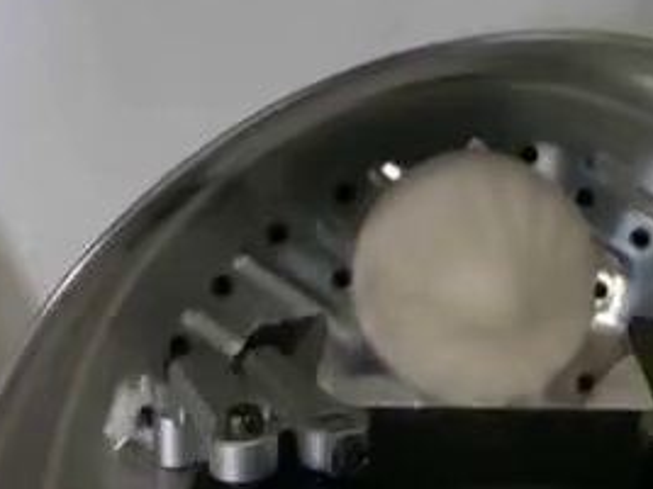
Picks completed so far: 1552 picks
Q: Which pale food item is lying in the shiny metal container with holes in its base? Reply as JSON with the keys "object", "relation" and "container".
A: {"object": "round cream-white bun", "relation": "in", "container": "metal pan with holes"}
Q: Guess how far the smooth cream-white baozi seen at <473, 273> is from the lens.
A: It's about 22.0 cm away.
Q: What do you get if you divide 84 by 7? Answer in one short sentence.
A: 84 divided by 7 is 12.
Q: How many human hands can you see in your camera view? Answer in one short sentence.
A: I can see no human hands.
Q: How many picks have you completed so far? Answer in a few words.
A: 1552 picks
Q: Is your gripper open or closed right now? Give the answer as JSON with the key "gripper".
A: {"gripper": "open"}
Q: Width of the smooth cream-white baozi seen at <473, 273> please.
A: I'd estimate 7.4 cm.
